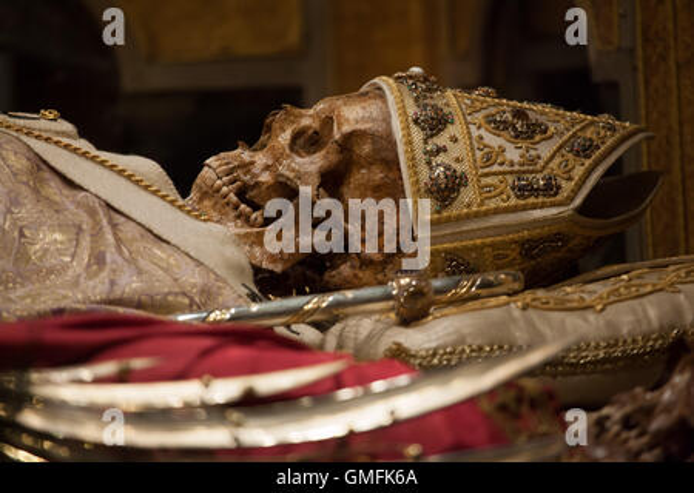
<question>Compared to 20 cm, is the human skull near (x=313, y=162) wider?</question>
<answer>Nope</answer>
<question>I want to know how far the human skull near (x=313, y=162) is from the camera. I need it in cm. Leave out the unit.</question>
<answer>106.1</answer>
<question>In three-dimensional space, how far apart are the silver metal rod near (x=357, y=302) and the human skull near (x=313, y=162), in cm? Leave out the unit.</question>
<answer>13.7</answer>
